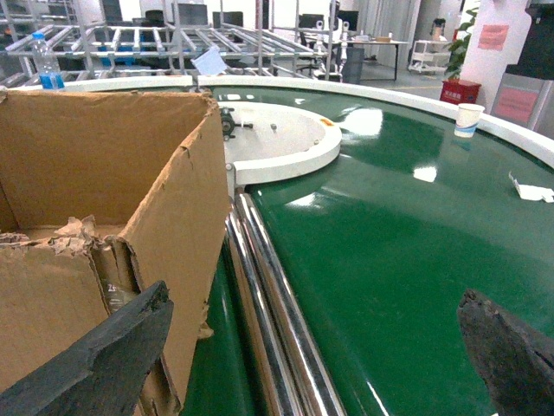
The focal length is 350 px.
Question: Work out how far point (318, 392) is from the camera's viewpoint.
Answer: 310 mm

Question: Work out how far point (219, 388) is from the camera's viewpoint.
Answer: 314 mm

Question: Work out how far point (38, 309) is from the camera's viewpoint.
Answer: 163 mm

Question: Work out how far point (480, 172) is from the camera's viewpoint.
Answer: 813 mm

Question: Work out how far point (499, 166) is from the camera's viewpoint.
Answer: 843 mm

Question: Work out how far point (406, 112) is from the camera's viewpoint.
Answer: 1277 mm

